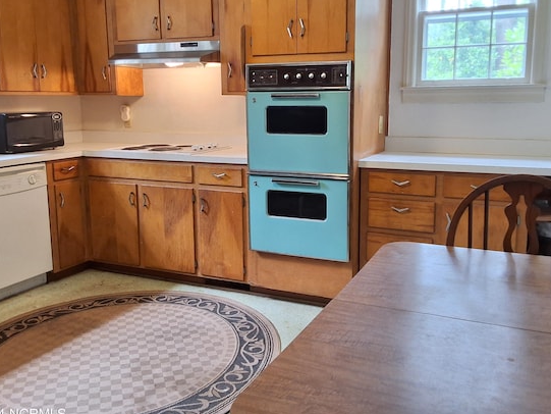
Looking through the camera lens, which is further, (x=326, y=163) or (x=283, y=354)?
(x=326, y=163)

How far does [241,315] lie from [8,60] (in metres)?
2.35

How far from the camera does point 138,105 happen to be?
169 inches

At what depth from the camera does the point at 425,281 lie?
4.34ft

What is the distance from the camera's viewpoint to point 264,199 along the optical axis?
317 centimetres

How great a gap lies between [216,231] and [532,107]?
2130mm

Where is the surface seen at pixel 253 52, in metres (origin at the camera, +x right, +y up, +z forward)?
(-0.13, 0.91, 3.04)

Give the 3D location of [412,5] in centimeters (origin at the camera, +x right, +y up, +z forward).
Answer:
(90, 132, 334)

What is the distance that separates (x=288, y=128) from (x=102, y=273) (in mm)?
1897

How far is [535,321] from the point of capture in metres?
1.09

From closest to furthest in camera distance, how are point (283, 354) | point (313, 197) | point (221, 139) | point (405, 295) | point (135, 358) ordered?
point (283, 354), point (405, 295), point (135, 358), point (313, 197), point (221, 139)

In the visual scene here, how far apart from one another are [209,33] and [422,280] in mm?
2725

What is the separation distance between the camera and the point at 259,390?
85 centimetres

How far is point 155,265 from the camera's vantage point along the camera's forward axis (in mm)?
3704

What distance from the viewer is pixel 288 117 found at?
9.86ft

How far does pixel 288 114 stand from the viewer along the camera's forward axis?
3.00m

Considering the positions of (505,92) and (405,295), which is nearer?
(405,295)

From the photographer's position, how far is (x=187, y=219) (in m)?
3.51

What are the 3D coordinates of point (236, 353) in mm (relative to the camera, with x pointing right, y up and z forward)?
(-195, -737, 2644)

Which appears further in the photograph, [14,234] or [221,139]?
[221,139]

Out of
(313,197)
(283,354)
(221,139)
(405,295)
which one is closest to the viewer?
(283,354)

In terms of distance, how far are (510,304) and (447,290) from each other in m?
0.15

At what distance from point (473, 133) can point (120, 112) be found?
2794 millimetres
